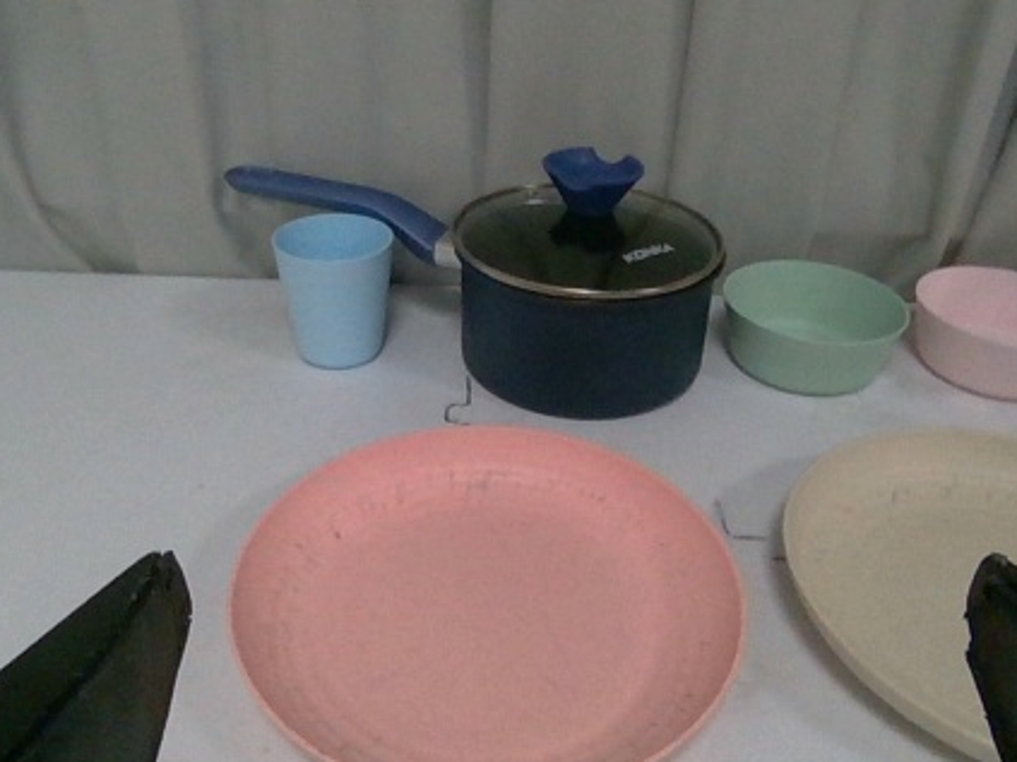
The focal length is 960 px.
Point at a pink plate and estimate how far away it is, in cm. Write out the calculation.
Pixel: (491, 611)
Edge pixels: (229, 620), (744, 620)
Apparent size = 744 - 229 = 515 px
True size ≈ 21.8 cm
Distance from the camera = focal length × true size / apparent size = 960 × 21.8 / 515 = 40.6 cm
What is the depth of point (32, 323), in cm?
67.3
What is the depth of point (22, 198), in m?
0.691
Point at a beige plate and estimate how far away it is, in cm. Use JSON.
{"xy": [1013, 505], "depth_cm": 51.1}
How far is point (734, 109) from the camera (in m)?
0.628
